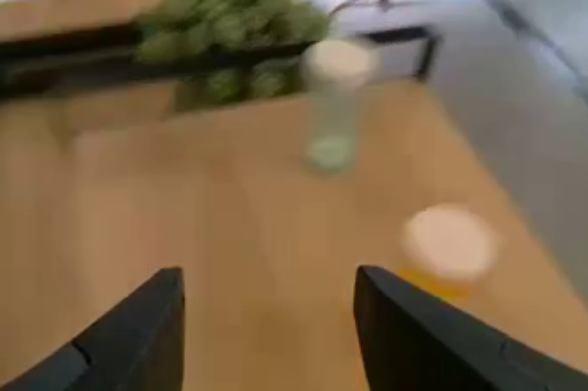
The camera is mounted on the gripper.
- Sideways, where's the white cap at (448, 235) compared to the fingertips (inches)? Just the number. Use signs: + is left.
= -2
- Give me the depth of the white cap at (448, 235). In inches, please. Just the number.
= 7
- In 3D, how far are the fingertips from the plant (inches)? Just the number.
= 13
